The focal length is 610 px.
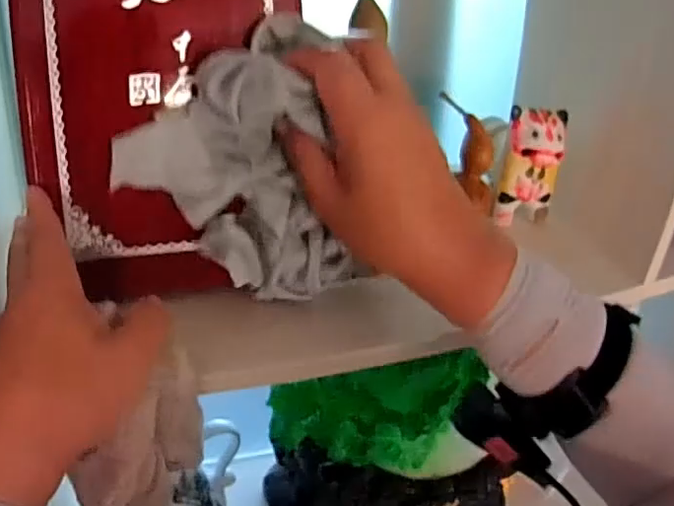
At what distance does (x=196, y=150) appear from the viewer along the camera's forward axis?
0.33m

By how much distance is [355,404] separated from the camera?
54.1cm

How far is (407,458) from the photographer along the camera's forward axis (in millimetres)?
561

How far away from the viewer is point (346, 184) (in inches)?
11.79

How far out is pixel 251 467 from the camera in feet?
2.34

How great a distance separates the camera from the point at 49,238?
0.949 ft

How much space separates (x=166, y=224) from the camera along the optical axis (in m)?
0.35

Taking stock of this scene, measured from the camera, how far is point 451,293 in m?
0.31

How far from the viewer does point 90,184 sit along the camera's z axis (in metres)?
0.33
